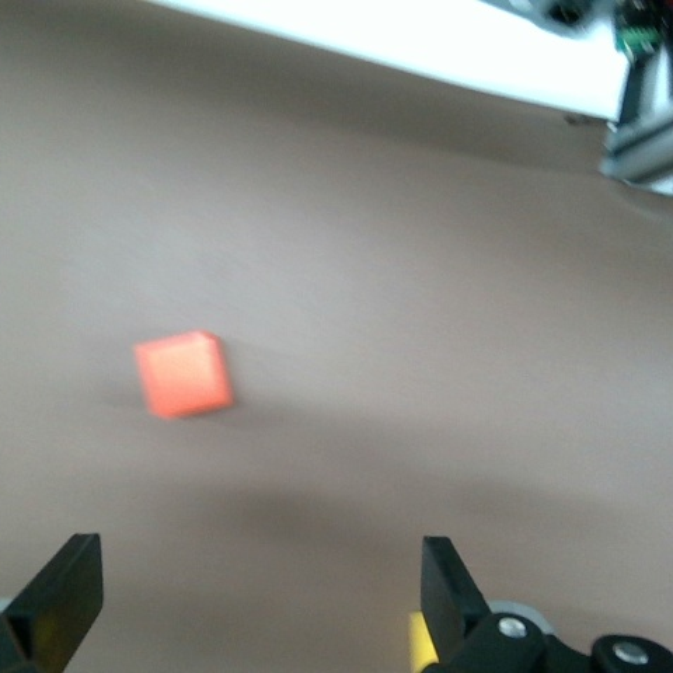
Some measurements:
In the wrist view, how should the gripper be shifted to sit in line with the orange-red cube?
left: 66 mm / up: 17 mm
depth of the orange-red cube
371 mm
